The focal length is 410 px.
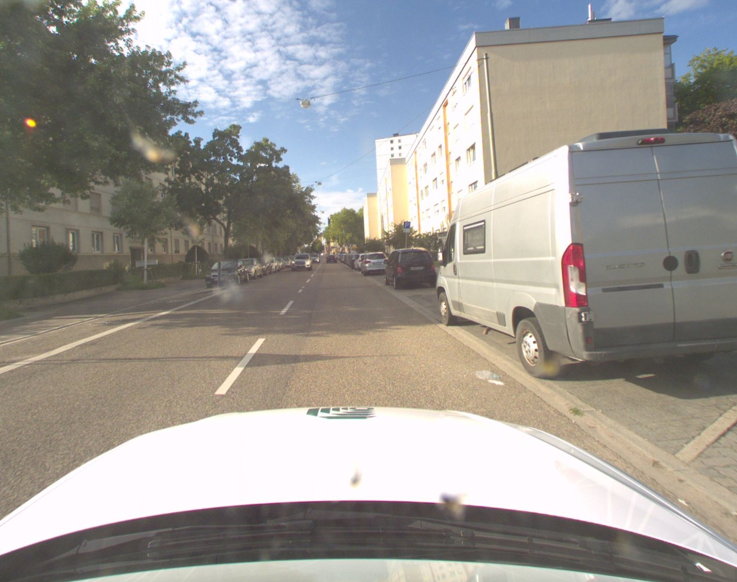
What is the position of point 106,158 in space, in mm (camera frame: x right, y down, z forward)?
(-7009, -3485, 10193)

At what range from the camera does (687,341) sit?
14.0 feet

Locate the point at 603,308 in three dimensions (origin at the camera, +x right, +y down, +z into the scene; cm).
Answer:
(224, 15, 419)

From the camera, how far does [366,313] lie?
10464 millimetres

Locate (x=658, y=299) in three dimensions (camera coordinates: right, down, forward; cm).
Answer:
(279, 6, 425)

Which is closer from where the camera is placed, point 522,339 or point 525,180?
point 525,180

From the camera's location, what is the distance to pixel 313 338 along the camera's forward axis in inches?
295

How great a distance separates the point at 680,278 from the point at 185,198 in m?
40.7

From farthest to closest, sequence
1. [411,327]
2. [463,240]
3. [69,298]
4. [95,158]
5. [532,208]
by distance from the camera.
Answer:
1. [69,298]
2. [95,158]
3. [411,327]
4. [463,240]
5. [532,208]

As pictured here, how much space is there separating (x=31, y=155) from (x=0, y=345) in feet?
19.3

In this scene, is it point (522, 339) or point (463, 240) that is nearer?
point (522, 339)

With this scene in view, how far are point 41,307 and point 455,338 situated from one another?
1470 cm

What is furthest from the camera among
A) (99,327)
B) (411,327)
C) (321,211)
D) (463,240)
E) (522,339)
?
(321,211)

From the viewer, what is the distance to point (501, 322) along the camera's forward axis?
18.7 feet

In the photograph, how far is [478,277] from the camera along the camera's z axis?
6.43 meters

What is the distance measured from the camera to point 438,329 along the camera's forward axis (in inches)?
318

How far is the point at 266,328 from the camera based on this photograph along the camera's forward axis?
8.48m

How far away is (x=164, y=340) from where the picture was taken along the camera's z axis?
723 cm

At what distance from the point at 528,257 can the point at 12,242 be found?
91.2ft

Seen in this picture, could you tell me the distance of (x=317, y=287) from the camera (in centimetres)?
1934

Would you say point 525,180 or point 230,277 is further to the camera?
point 230,277

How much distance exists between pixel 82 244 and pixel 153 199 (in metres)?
12.0

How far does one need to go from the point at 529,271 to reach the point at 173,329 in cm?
705
